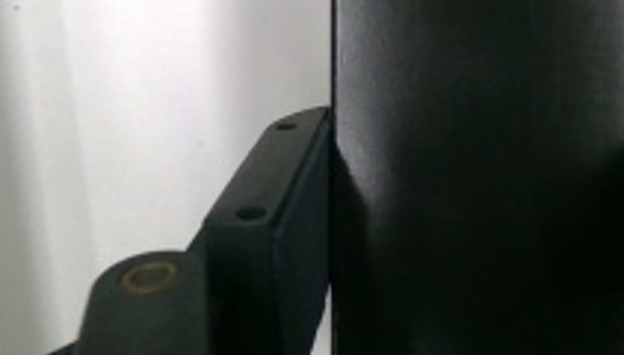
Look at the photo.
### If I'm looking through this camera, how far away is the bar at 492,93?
Approximately 8.0 centimeters.

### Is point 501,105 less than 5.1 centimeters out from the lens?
No.

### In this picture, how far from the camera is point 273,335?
That's 7.0 centimeters.

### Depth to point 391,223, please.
Depth: 8.2 centimeters.

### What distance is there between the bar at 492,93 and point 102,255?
Around 11.0 centimeters, point to point.

